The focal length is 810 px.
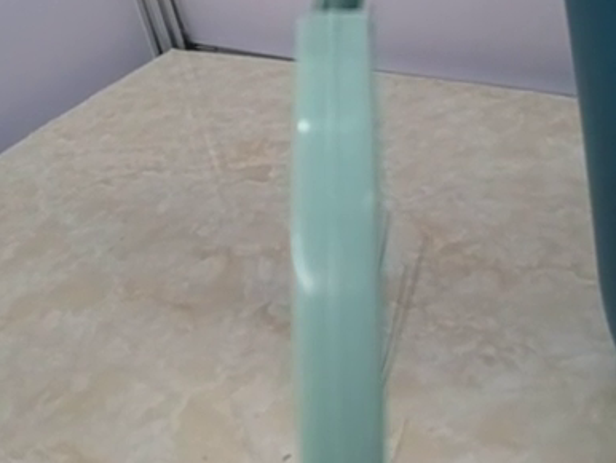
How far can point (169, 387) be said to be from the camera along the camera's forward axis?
473mm

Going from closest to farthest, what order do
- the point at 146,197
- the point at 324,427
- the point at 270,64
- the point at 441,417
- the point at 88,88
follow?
the point at 324,427 < the point at 441,417 < the point at 146,197 < the point at 270,64 < the point at 88,88

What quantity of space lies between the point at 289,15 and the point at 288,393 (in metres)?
0.534

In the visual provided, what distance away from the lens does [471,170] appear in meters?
0.592

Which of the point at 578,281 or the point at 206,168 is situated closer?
the point at 578,281

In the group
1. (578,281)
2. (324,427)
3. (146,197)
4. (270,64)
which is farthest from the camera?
(270,64)

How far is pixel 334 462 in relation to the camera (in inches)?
3.34

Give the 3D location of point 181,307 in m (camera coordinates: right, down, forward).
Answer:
(-0.084, 0.050, 0.537)

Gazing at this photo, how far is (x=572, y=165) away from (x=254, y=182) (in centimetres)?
24.8

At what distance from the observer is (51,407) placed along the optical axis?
0.482 m

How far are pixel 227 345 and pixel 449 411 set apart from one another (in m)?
0.150

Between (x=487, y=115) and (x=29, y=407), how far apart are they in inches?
16.37

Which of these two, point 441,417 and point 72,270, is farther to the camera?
point 72,270

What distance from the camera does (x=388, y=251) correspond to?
533mm

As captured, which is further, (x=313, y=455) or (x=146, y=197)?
(x=146, y=197)

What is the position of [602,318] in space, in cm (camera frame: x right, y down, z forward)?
(16.4, 4.8, 43.5)

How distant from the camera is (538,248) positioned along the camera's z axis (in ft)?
1.637

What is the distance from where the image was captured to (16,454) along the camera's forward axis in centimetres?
45.4

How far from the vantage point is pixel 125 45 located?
989 mm

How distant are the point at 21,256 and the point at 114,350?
180 millimetres

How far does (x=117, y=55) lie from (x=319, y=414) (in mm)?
959

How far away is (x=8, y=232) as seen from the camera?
687 mm

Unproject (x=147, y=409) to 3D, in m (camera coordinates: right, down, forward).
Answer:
(-0.093, 0.103, 0.462)
